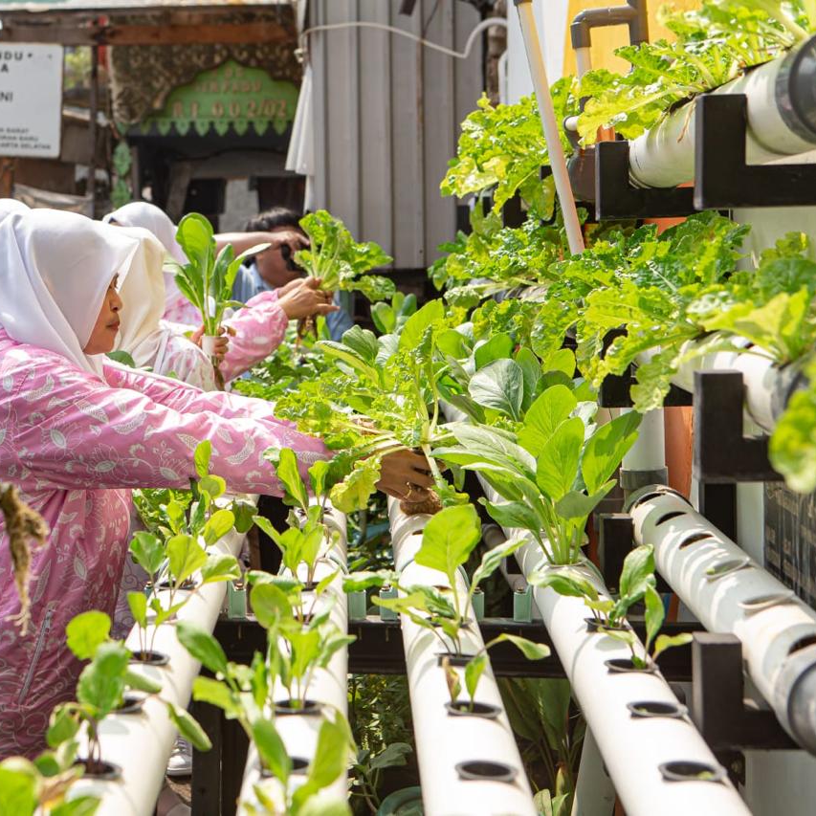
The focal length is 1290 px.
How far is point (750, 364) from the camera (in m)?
1.10
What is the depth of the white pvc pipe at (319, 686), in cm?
130.4
